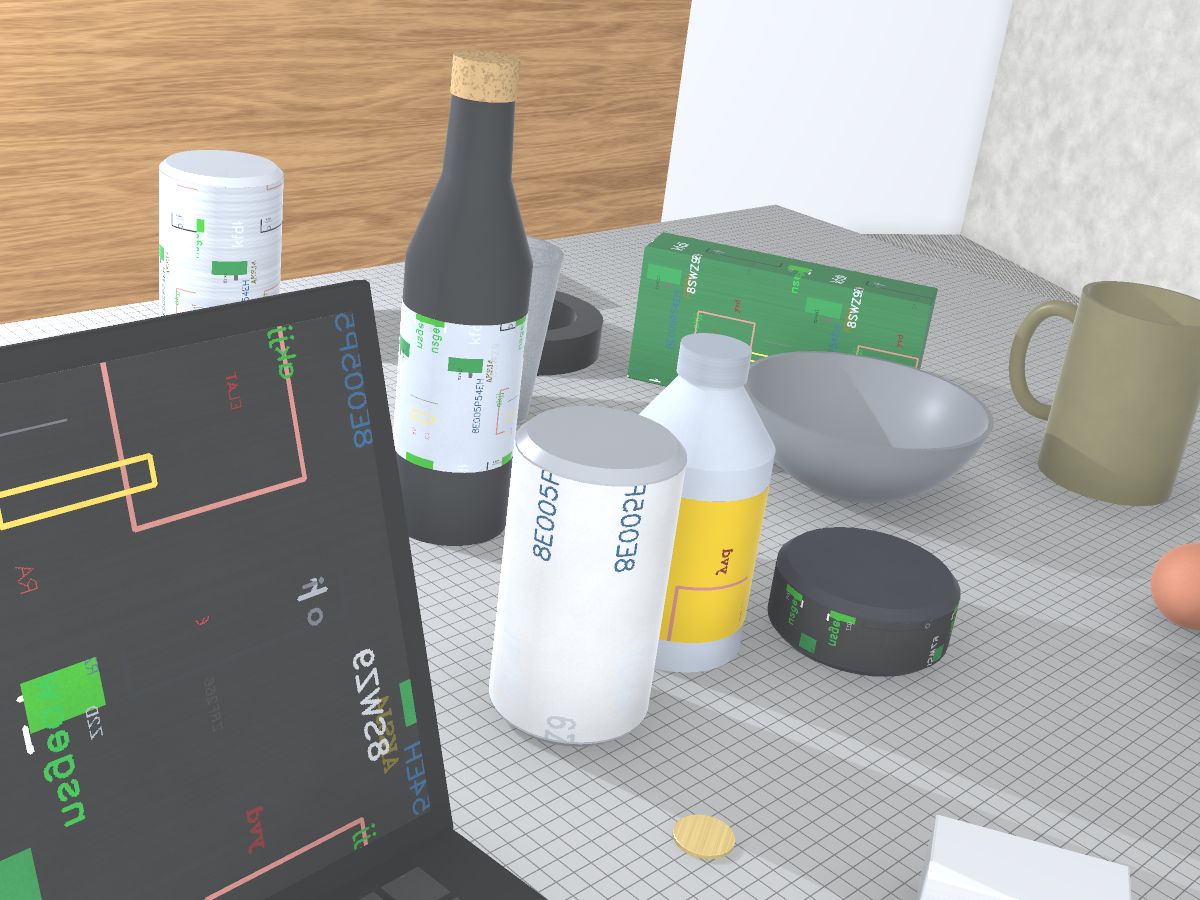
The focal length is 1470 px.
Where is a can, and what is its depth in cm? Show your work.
Position in the image: (218, 229)
Endpoints: (159, 233), (281, 233)
Apparent span = 281 − 159 = 122 px
Real span ≈ 7.2 cm
Depth = focal length × real span / apparent span = 1470 × 7.2 / 122 = 86.8 cm
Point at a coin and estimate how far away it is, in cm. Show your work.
Position in the image: (704, 836)
Endpoints: (673, 837), (734, 837)
Apparent span = 734 − 673 = 61 px
Real span ≈ 2.3 cm
Depth = focal length × real span / apparent span = 1470 × 2.3 / 61 = 55.4 cm
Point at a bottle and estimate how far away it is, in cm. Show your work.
Position in the image: (465, 319)
Endpoints: (449, 545), (483, 51)
Apparent span = √((483 − 449)² + (545 − 51)²) = 495 px
Real span ≈ 23.5 cm
Depth = focal length × real span / apparent span = 1470 × 23.5 / 495 = 69.8 cm
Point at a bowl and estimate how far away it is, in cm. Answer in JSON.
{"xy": [866, 416], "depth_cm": 89.3}
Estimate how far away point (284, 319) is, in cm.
45.3
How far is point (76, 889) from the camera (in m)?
0.41
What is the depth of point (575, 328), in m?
0.96
